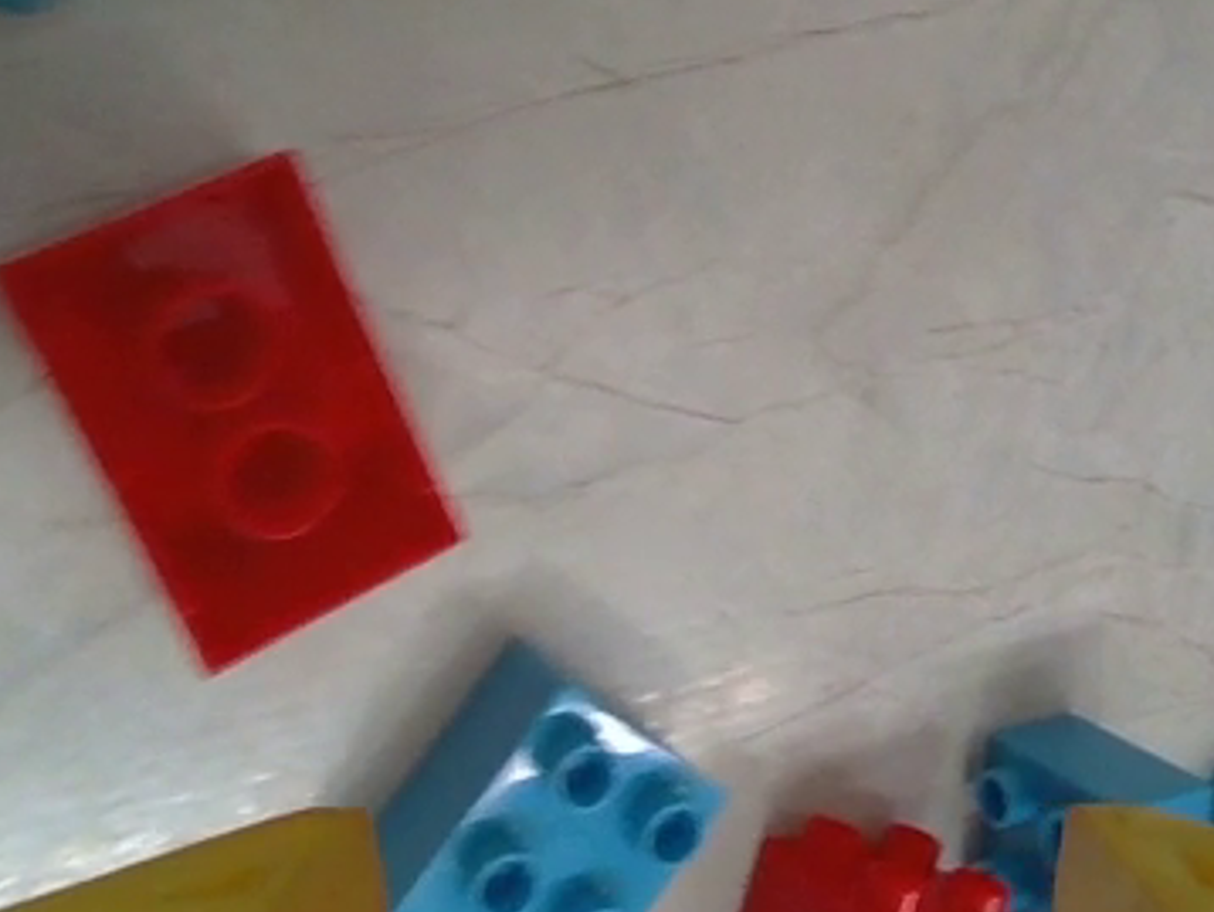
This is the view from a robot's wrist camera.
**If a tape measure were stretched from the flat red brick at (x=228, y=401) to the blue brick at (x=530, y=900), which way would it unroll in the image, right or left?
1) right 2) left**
1) right

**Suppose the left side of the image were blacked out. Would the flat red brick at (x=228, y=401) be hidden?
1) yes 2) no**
1) yes

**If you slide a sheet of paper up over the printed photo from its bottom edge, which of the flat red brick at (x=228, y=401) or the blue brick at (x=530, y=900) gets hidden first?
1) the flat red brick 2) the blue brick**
2) the blue brick

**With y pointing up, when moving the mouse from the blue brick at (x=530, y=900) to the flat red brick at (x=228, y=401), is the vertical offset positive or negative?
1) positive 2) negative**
1) positive

